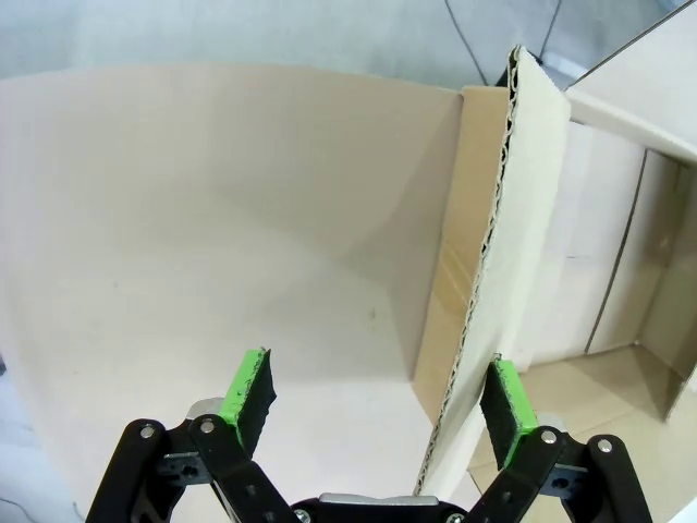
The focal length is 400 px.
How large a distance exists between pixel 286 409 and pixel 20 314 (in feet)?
0.783

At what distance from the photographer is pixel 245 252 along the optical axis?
10.15 inches

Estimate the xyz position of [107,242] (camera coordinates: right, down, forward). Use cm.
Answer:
(-16.1, -1.7, 23.0)

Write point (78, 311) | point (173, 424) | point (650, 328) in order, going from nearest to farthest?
point (78, 311) → point (173, 424) → point (650, 328)

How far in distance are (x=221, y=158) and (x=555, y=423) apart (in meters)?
0.222

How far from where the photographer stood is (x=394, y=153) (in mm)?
254

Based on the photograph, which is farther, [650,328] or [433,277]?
[650,328]

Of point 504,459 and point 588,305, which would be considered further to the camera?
point 588,305

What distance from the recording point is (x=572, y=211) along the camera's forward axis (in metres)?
0.308

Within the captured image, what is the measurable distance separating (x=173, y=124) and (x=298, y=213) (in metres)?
0.099

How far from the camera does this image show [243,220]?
249mm

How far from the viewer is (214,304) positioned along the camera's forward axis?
267mm

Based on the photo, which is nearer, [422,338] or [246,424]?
[246,424]

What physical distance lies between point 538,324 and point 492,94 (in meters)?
0.230

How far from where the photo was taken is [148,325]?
26.1cm

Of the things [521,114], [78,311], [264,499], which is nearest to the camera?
[264,499]

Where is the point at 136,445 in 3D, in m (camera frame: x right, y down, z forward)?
(-0.057, 0.048, 0.088)

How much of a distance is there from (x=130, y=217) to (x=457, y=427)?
224 millimetres

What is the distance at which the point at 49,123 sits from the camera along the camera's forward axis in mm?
187

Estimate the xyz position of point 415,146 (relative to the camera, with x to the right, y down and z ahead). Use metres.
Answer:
(0.045, -0.082, 0.256)

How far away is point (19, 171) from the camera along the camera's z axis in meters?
0.192

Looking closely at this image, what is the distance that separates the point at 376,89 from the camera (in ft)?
0.765

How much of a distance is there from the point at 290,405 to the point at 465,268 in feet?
0.610
